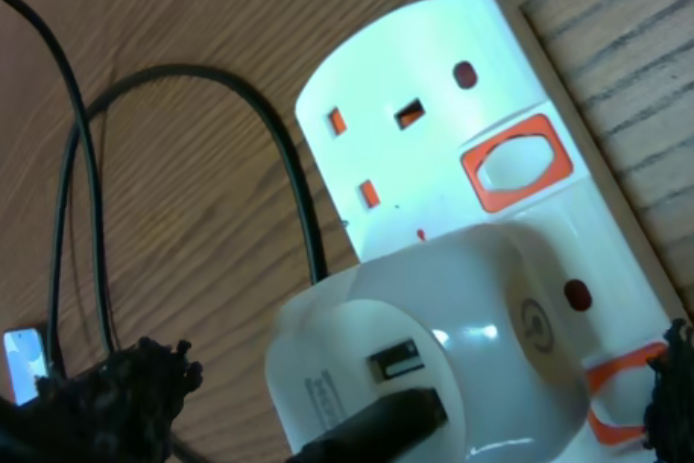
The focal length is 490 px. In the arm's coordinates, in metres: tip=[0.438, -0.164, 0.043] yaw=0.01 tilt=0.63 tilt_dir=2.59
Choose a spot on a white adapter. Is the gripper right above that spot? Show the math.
White adapter: pixel (442, 349)
Spot straight below the gripper: (421, 368)
Error right in the image ~ 0.009 m
Error up in the image ~ 0.009 m
Image right, in the arm's axes = (cos(yaw), sin(yaw)) = (cos(0.01), sin(0.01)) = (1.000, 0.010)
Image up, in the arm's axes = (-sin(yaw), cos(yaw)) = (-0.010, 1.000)
Move = error right * image right + error up * image up = 0.009 * (1.000, 0.010) + 0.009 * (-0.010, 1.000) = (0.009, 0.009) m
Target = tip + move = (0.438, -0.164) + (0.009, 0.009) = (0.447, -0.155) m
Length of the move = sqrt(0.009**2 + 0.009**2) = 0.013 m
Lined up (within 0.02 m)? 0.013 < 0.02, so yes
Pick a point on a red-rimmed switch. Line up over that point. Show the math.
Red-rimmed switch: pixel (514, 170)
Spot straight below the gripper: (421, 368)
Error right in the image ~ 0.006 m
Error up in the image ~ 0.037 m
Image right, in the arm's axes = (cos(yaw), sin(yaw)) = (cos(0.01), sin(0.01)) = (1.000, 0.010)
Image up, in the arm's axes = (-sin(yaw), cos(yaw)) = (-0.010, 1.000)
Move = error right * image right + error up * image up = 0.006 * (1.000, 0.010) + 0.037 * (-0.010, 1.000) = (0.006, 0.037) m
Target = tip + move = (0.438, -0.164) + (0.006, 0.037) = (0.444, -0.127) m
Length of the move = sqrt(0.006**2 + 0.037**2) = 0.037 m
Lined up to begin with (within 0.02 m)? 0.037 >= 0.02, so no
